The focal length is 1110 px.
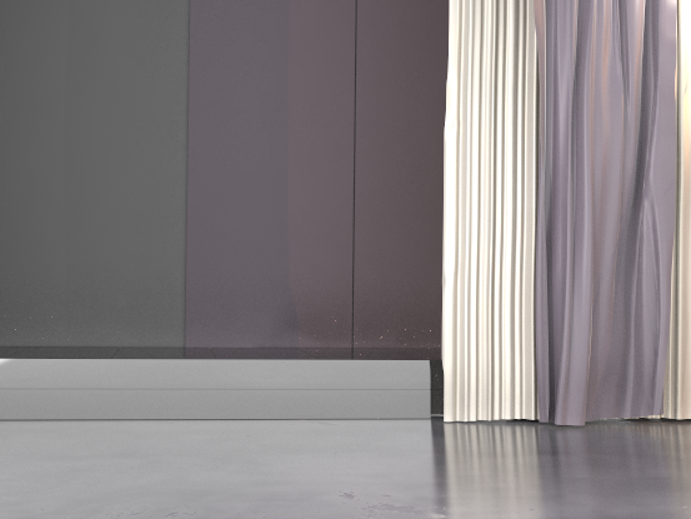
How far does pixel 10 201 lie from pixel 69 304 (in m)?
0.68

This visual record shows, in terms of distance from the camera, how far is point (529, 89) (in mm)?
5633

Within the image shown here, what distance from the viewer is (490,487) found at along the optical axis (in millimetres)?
3762

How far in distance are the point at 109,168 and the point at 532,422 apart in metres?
2.82

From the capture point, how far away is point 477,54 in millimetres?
5579

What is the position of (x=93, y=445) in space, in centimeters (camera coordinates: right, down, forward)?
(-104, 77, 454)

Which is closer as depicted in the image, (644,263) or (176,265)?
(644,263)

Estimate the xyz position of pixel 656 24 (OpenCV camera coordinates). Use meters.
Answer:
(1.56, -1.18, 5.61)

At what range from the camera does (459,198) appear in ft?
18.3

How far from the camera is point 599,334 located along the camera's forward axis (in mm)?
5523

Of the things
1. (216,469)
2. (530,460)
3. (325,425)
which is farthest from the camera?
(325,425)

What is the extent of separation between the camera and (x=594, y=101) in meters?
5.50

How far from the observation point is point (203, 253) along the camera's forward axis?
6501 mm

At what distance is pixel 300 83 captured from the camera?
6610 millimetres

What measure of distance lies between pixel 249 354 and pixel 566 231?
1774 millimetres

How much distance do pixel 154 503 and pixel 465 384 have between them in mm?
2451

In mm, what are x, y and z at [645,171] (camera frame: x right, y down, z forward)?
(1518, -443, 5666)

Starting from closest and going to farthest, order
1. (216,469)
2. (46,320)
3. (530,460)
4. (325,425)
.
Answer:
(216,469) < (530,460) < (325,425) < (46,320)

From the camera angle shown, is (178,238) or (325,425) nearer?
(325,425)

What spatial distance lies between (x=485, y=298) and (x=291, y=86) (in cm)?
190

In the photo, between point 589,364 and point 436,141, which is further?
point 436,141

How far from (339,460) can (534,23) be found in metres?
2.58

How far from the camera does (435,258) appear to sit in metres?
6.72
